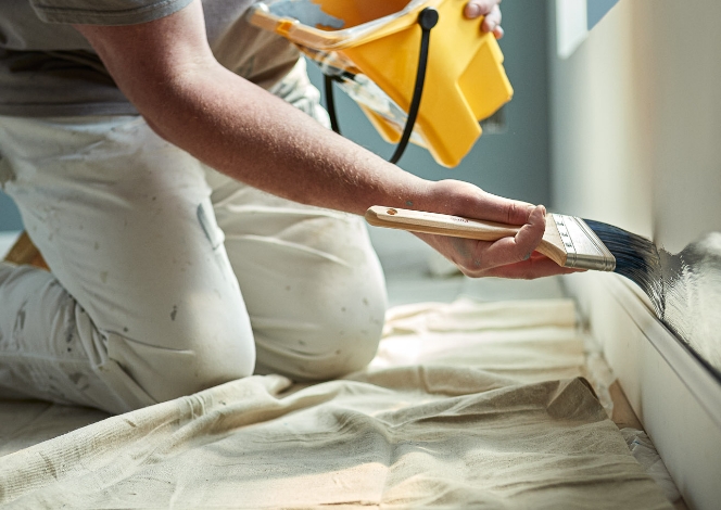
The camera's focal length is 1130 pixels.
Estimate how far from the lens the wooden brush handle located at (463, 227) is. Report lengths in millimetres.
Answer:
993 millimetres.
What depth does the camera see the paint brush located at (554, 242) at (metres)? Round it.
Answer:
Maybe 1.00 metres.
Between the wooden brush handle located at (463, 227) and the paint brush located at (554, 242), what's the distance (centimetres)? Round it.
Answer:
I get 8 centimetres.
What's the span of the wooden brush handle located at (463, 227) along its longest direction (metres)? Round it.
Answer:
About 0.18 metres, I think.
